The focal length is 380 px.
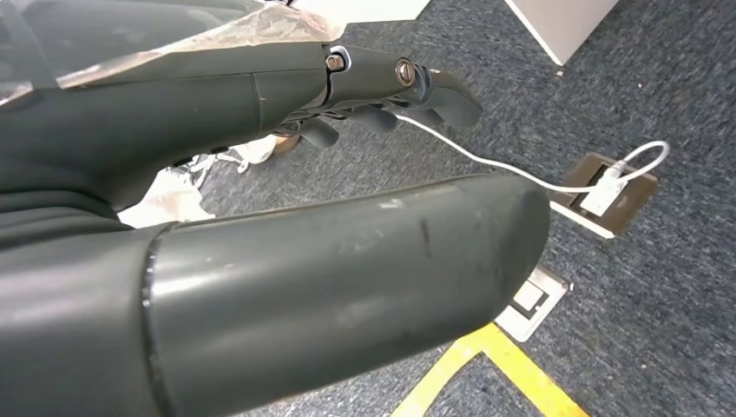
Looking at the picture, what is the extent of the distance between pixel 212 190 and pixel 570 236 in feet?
3.475

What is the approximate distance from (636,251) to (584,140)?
222 mm

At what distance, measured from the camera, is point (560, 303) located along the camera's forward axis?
0.588m

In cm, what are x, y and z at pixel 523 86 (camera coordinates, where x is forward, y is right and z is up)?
(79.1, 32.7, 26.7)

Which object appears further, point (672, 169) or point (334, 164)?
point (334, 164)

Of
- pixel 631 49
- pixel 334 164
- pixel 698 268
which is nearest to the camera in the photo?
pixel 698 268

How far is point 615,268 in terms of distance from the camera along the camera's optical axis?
22.43 inches

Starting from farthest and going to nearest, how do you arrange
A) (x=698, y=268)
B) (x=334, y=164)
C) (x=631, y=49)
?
(x=334, y=164) > (x=631, y=49) > (x=698, y=268)

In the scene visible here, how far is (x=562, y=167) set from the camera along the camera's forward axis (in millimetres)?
675

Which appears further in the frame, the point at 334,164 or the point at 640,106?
the point at 334,164

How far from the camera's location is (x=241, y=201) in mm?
1124

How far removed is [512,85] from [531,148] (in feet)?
0.570

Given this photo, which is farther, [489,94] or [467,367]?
[489,94]

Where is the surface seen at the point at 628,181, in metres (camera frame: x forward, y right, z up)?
(0.605, 0.422, 0.051)

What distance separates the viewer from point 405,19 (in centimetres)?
109.4

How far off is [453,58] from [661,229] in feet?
1.971

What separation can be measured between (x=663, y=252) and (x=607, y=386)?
0.697 ft

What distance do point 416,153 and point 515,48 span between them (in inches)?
12.88

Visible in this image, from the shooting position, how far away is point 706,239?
0.528 metres

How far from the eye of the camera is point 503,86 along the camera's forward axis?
818 mm

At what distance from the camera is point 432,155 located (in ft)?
2.745

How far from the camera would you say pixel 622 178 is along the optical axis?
0.603 m

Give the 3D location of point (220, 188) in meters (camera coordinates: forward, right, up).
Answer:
(1.213, -0.488, 0.075)
